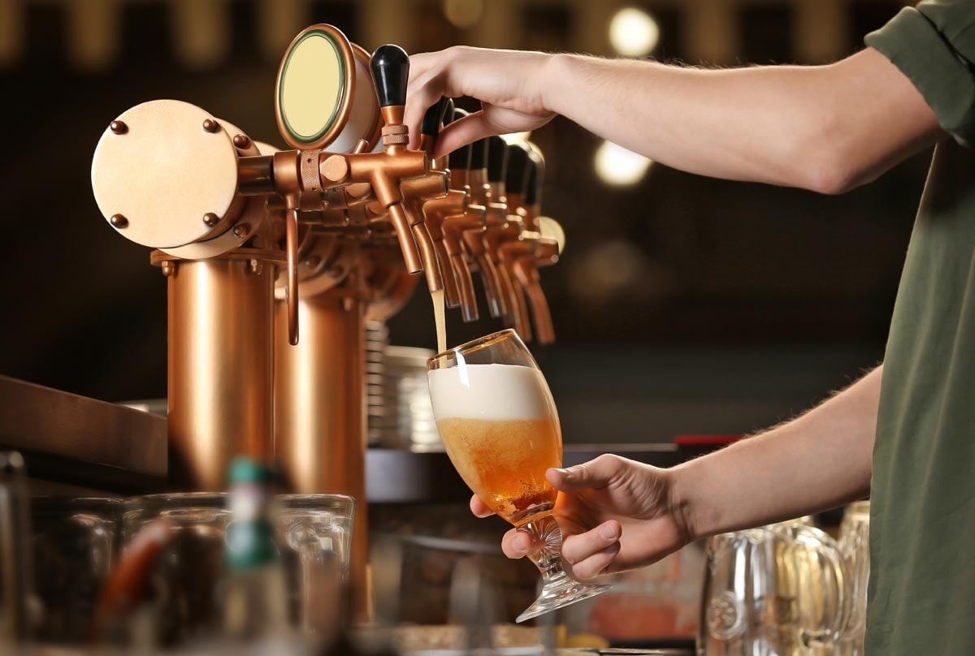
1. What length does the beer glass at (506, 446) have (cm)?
Approximately 19 cm.
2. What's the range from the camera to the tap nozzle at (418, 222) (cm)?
Roughly 138 cm from the viewpoint.
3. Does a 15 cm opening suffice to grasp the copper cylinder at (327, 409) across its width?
yes
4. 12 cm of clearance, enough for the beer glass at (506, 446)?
yes
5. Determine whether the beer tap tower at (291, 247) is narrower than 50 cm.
yes
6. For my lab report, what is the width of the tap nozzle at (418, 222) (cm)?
Maybe 2 cm.
